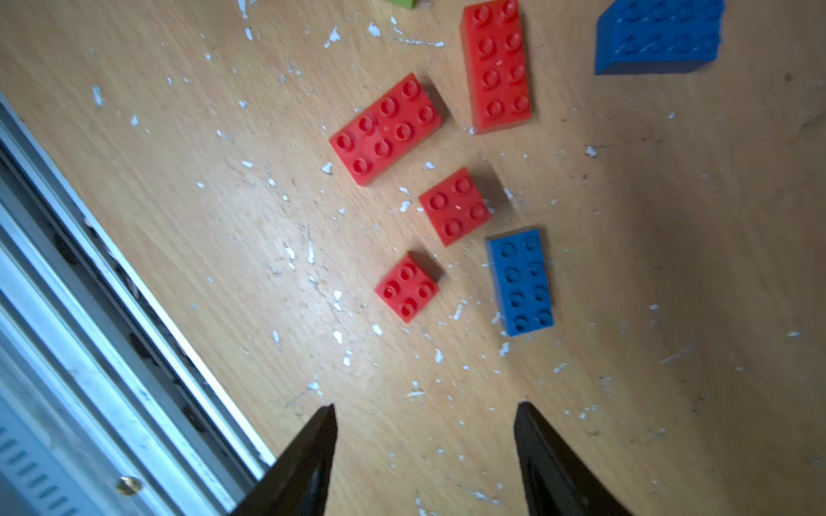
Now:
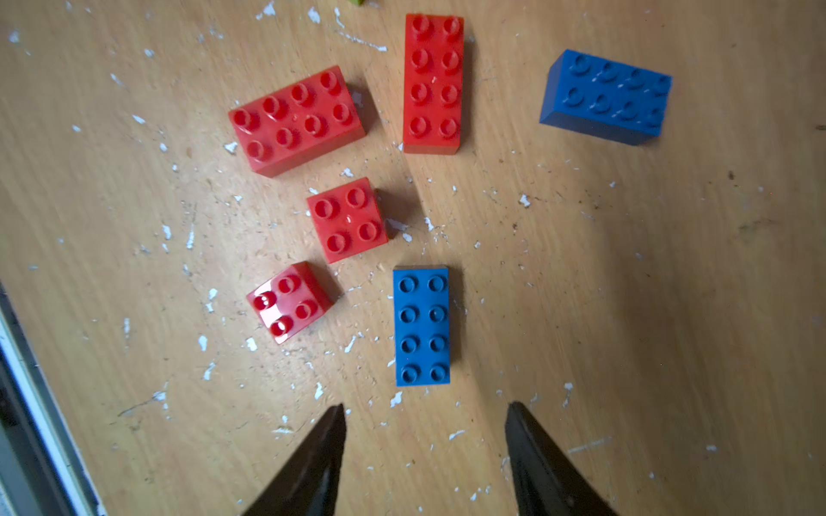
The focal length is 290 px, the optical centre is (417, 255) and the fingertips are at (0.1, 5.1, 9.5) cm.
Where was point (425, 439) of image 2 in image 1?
[533, 377]
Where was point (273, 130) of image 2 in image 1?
[371, 146]
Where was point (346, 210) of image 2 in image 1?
[454, 198]
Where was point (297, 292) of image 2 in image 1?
[415, 277]
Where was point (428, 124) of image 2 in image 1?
[502, 105]
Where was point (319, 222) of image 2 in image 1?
[433, 214]
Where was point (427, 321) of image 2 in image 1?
[528, 277]
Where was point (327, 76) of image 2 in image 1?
[407, 85]
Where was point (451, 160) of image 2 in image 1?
[518, 131]
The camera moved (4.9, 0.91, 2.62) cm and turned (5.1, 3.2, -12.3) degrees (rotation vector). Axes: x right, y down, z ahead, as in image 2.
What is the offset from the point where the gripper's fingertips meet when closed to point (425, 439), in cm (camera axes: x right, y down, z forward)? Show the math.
In image 1: (533, 377)
Lens distortion: small
With the camera's turn undone = (533, 377) rotated by (-5.1, -3.2, 12.3) degrees = (488, 427)
Parallax in x = 488 − 425 = 63 px
Pixels from centre = 488 − 417 = 71 px
Depth = (focal length × move right − pixels from centre × move ahead) / parallax = (290 × 4.9 − 71 × 2.62) / 63 = (1421 − 186.02) / 63 = 1234.98 / 63 = 19.6 cm
Right of the camera ≈ 0.5 cm
Down from the camera ≈ 11.6 cm
From the fingertips = (right, down, depth) − fingertips = (0.5, 11.6, 19.6) − (0.1, 5.1, 9.5) = (0.4, 6.5, 10.1) cm
Would closing now pinch that exact spot? no
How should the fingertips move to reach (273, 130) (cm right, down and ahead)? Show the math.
In image 1: (371, 146)
Lens distortion: small
With the camera's turn undone = (371, 146) rotated by (-5.1, -3.2, 12.3) degrees = (377, 165)
Parallax in x = 377 − 273 = 104 px
Pixels from centre = 377 − 417 = -40 px
Depth = (focal length × move right − pixels from centre × move ahead) / parallax = (290 × 4.9 − (-40) × 2.62) / 104 = (1421 − (-104.8)) / 104 = 1525.8 / 104 = 14.7 cm
Right of the camera ≈ -7.3 cm
Down from the camera ≈ -5.9 cm
From the fingertips = (right, down, depth) − fingertips = (-7.3, -5.9, 14.7) − (0.1, 5.1, 9.5) = (-7.4, -11.0, 5.2) cm
Would closing now pinch that exact spot? no
